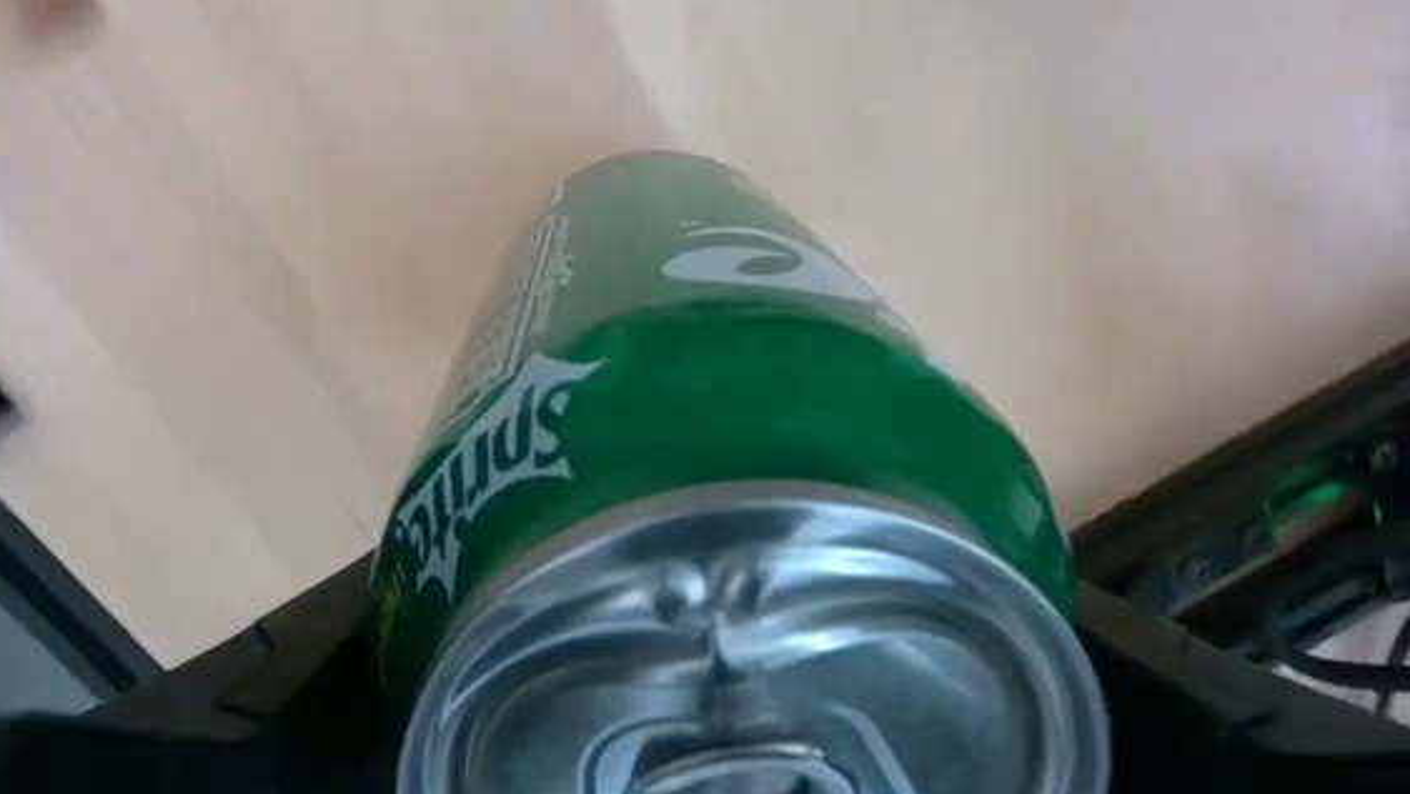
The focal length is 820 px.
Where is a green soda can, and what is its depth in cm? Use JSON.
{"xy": [725, 557], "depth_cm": 5.6}
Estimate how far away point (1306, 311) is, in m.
0.247
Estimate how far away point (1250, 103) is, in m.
0.222
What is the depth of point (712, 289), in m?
0.074
